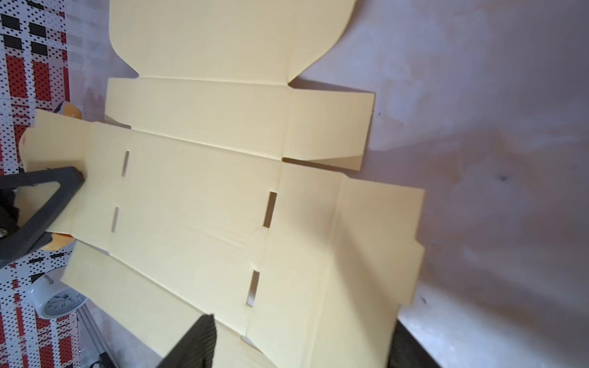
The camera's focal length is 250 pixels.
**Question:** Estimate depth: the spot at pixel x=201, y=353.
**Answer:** 0.080 m.

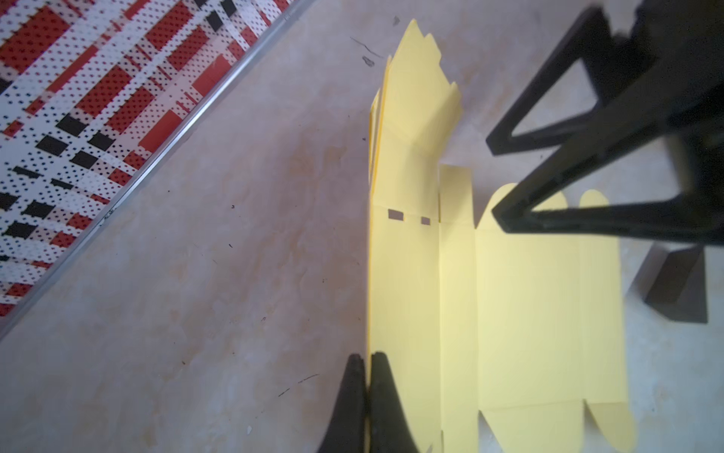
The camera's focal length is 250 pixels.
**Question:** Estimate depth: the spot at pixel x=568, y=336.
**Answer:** 0.224 m.

